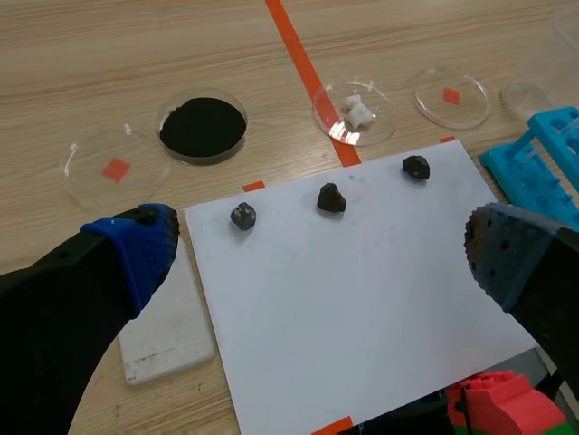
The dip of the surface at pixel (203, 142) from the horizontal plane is 3°.
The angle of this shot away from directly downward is 27°.
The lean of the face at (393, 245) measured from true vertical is 90°.
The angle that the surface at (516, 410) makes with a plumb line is 48°.
